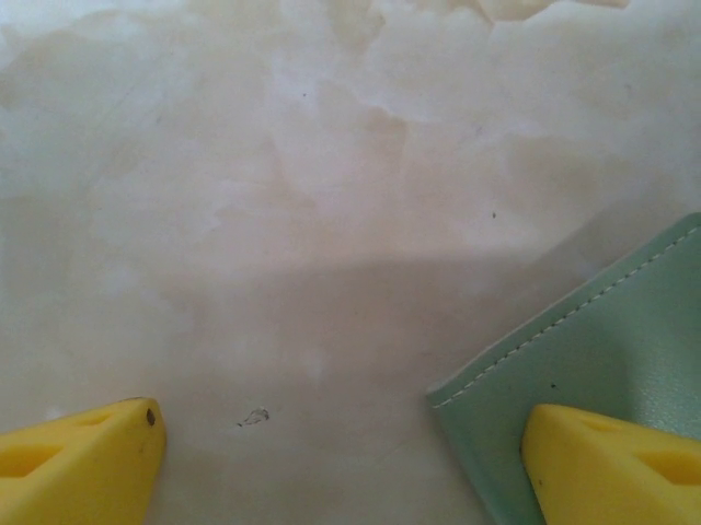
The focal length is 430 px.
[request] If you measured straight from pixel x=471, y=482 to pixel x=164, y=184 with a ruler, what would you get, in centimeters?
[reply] 9.9
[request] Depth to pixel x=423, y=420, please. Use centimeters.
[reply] 10.0
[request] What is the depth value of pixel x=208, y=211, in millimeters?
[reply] 99
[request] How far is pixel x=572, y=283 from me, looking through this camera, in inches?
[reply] 4.1
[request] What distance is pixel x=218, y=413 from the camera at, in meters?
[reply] 0.097
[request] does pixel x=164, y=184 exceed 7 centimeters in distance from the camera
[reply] Yes.
